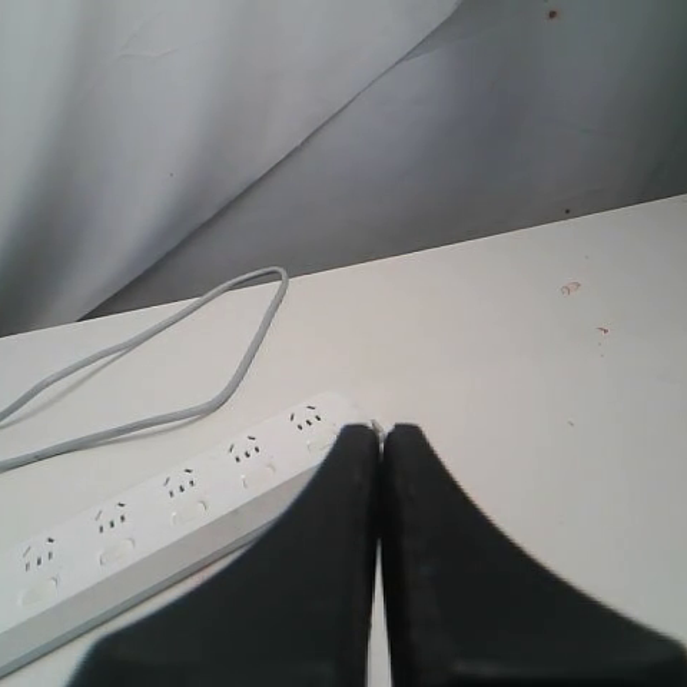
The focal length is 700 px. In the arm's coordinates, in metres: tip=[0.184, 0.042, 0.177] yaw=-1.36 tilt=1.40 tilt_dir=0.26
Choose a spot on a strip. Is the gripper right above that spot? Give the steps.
Strip: at (158, 533)
Spot straight below the gripper: below the picture
Error right in the picture ≈ -0.171 m
Error up in the picture ≈ 0.191 m
Picture right, in the arm's axes = (cos(yaw), sin(yaw)) = (cos(-1.36), sin(-1.36)) = (0.209, -0.978)
Picture up, in the arm's axes = (-sin(yaw), cos(yaw)) = (0.978, 0.209)
Move = error right · picture right + error up · picture up = -0.171 · (0.209, -0.978) + 0.191 · (0.978, 0.209) = (0.151, 0.207) m
Goal = tip + move = (0.184, 0.042) + (0.151, 0.207) = (0.335, 0.249) m
Length of the move = √(0.151² + 0.207²) = 0.256 m
Lined up (within 0.02 m)? 0.256 ≥ 0.02, so no
